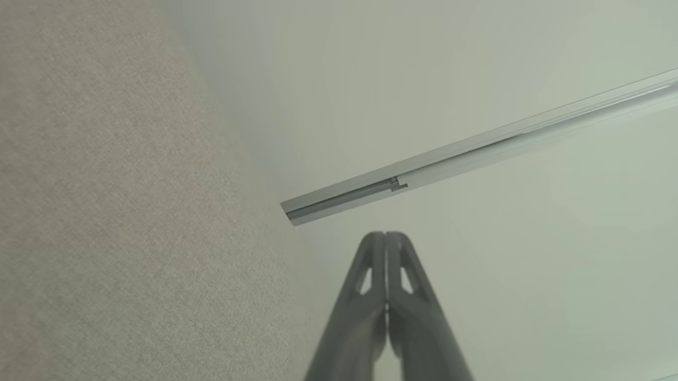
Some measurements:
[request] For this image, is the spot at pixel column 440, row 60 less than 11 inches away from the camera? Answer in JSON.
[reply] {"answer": false}
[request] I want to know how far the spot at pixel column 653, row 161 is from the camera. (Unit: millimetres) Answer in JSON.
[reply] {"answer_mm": 737}
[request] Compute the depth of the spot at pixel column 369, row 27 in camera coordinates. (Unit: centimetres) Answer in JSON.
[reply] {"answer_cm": 64.0}
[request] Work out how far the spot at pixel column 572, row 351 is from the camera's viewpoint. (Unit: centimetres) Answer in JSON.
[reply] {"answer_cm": 103.0}
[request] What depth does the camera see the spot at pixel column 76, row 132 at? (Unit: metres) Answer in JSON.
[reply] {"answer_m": 0.219}
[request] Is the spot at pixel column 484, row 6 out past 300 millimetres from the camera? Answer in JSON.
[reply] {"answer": true}
